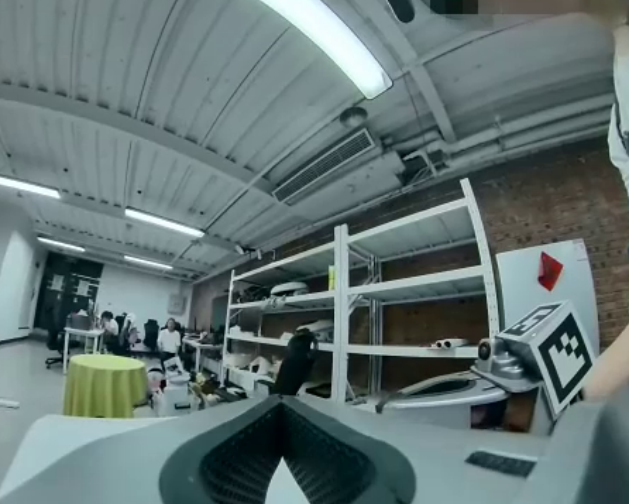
**How much farther from the camera is pixel <250, 349> than pixel <357, 95>?
[A] 1.6 metres
[B] 1.1 metres**
A

**What distance is pixel <319, 115> from the camera at?
[A] 8.1 metres
[B] 3.8 metres
[C] 1.8 metres**
C

**Checking: how far is pixel <275, 98> from my camera right now?
[A] 1.6 metres
[B] 0.8 metres**
A

